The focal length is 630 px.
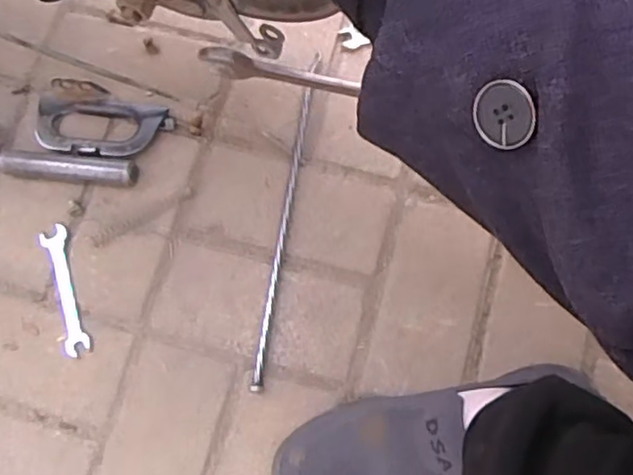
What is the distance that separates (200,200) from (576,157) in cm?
49.7

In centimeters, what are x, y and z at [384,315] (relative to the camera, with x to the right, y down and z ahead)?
(6.4, 7.4, 59.6)

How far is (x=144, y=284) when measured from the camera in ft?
2.000

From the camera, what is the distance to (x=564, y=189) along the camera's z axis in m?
0.164

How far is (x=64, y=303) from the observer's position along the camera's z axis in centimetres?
60.7

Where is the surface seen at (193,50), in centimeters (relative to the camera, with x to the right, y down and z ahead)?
(-12.9, -19.6, 65.6)

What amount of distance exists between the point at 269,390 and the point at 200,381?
66mm

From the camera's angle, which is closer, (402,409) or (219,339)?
(402,409)

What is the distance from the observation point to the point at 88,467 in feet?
1.889

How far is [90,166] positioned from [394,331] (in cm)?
33.7

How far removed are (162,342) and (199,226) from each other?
0.117 meters

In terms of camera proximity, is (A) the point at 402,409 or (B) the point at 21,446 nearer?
(A) the point at 402,409

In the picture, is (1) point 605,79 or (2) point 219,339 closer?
(1) point 605,79

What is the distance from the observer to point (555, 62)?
16.6 centimetres

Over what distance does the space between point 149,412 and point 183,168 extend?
9.40 inches

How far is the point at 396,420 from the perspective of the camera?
1.654ft

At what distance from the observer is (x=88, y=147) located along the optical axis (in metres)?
0.627

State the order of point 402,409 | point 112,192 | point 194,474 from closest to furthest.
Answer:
point 402,409
point 194,474
point 112,192

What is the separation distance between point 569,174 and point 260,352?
459 mm

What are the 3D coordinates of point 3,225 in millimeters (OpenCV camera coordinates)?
(-315, -12, 631)

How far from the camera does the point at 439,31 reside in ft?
0.629

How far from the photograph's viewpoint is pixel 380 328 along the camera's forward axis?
595 mm

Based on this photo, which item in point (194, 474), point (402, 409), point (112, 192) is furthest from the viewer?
point (112, 192)
